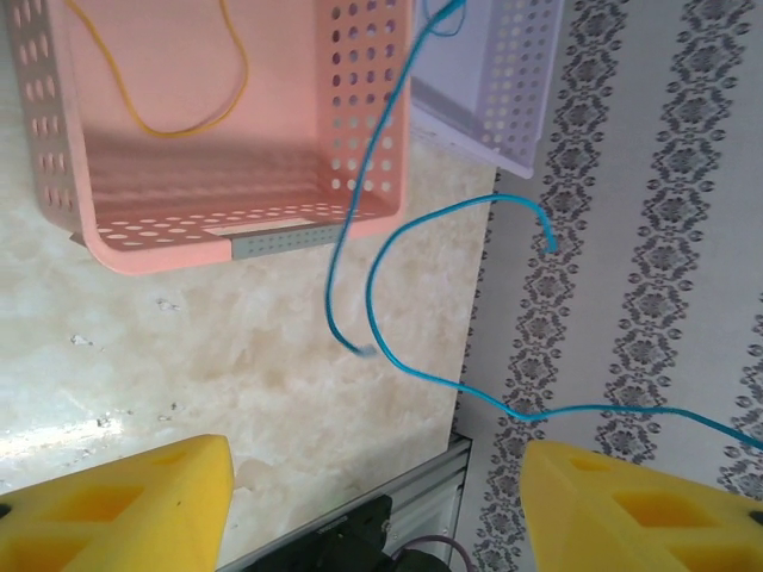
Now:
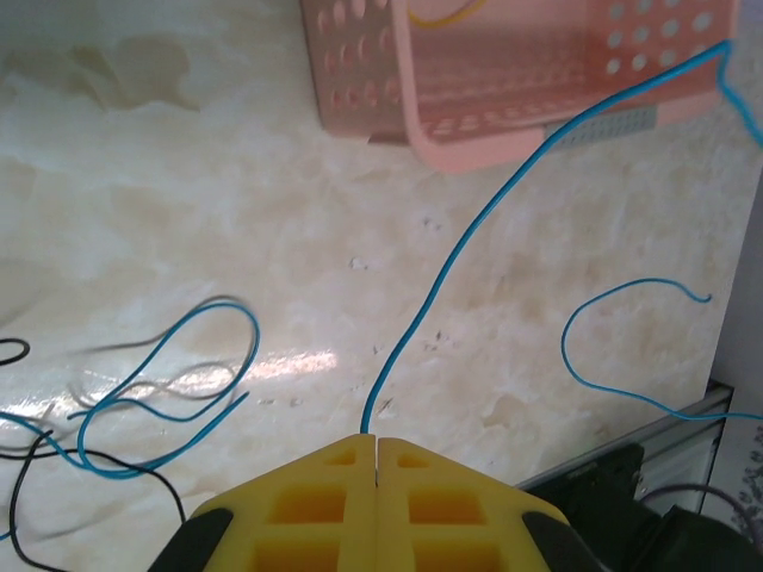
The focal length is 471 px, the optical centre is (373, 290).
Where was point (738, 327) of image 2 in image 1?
[474, 388]
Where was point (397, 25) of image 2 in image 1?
[75, 157]
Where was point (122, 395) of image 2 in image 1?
out of view
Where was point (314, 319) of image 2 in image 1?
[23, 395]
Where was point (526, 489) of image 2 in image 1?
[273, 549]
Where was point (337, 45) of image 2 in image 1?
[46, 151]
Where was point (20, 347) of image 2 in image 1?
out of view
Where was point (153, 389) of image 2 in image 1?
out of view
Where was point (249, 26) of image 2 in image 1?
out of view
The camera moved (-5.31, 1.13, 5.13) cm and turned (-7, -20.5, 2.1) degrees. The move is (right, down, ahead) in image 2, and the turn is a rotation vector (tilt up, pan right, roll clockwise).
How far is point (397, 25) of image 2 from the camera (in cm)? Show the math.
In image 1: (75, 157)
Lens distortion: small
Corrected for the turn = (75, 157) rotated by (7, 20.5, -2.1) degrees = (263, 123)
Disparity in x = 263 − 397 = -134 px
Pixels from centre = 263 − 373 = -110 px
Depth = (focal length × move right − pixels from centre × move ahead) ÷ disparity = (471 × (-5.31) − (-110) × 5.13) ÷ (-134) = (-2501.01 − (-564.3)) ÷ (-134) = -1936.71 ÷ (-134) = 14.5 cm
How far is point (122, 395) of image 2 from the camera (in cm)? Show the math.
In image 1: out of view, so can't triangulate
Depth by eye ≈ 20.3 cm
